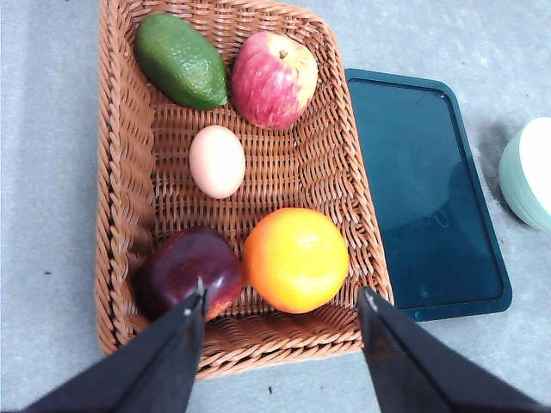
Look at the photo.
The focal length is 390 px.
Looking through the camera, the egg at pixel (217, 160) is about 29 centimeters away.
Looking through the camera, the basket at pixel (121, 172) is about 25 centimeters away.
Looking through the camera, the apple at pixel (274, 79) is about 30 centimeters away.
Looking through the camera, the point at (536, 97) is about 55 centimeters away.
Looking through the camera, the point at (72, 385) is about 7 centimeters away.
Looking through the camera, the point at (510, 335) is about 40 centimeters away.
